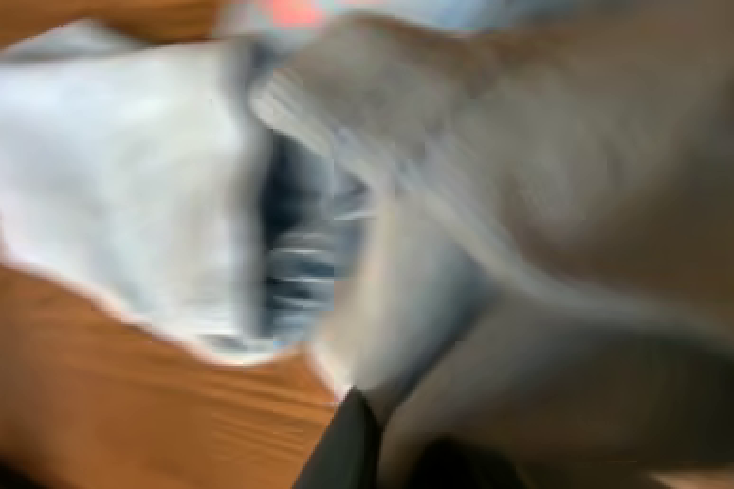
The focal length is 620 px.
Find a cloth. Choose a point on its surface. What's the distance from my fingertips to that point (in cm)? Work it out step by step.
Where the fingertips would meet: pixel (387, 420), depth ≈ 9.5 cm
Cloth: pixel (114, 141), depth ≈ 27.0 cm
Ahead = object depth - fingertip depth = 27.0 - 9.5 = 17.5 cm
Right of the fingertips ≈ -12.1 cm
Down from the fingertips ≈ -5.8 cm
Straight-line distance = sqrt(ahead^2 + right^2 + down^2) = sqrt(17.5^2 + (-12.1)^2 + (-5.8)^2) = 22.1 cm
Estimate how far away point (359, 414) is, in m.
0.08
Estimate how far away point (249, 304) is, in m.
0.27
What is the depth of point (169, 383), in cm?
36.6
